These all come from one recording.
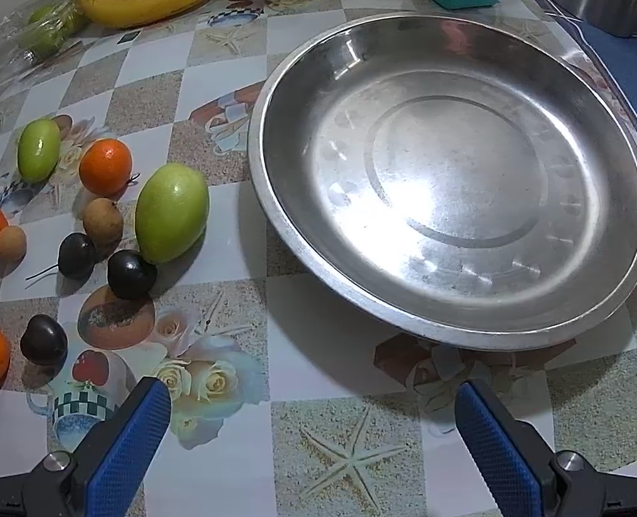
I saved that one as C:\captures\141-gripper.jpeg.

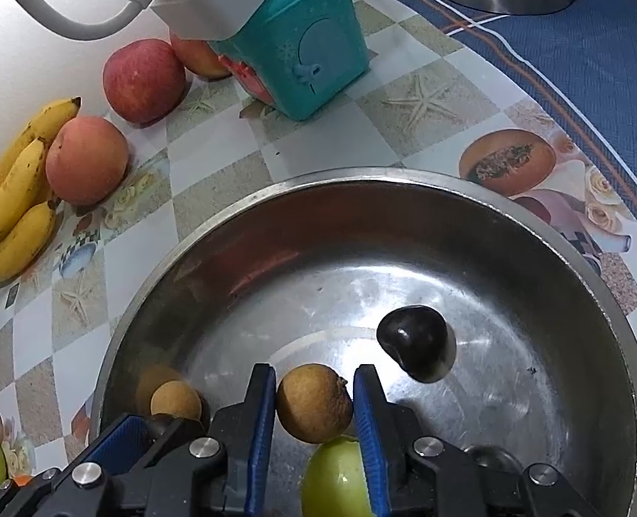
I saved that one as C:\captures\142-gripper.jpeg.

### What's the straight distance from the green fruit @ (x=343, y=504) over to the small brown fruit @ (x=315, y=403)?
Approximately 3.6 cm.

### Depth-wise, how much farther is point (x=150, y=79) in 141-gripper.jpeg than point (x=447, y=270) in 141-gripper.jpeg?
Something like 8.5 cm.

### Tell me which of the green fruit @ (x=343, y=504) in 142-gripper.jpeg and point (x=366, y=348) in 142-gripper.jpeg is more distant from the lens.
It would be point (x=366, y=348) in 142-gripper.jpeg.

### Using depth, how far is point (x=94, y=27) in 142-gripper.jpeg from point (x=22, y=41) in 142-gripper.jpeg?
approx 27.3 cm

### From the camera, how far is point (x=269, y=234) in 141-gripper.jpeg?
It's 20.3 cm away.

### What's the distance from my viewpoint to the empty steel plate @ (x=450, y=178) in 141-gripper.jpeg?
It's roughly 20.9 cm from the lens.

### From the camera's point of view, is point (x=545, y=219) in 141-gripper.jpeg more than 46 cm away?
no

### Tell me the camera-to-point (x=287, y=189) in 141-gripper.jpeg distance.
Approximately 18.8 cm.

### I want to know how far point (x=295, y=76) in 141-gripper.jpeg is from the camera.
Its depth is about 21.6 cm.

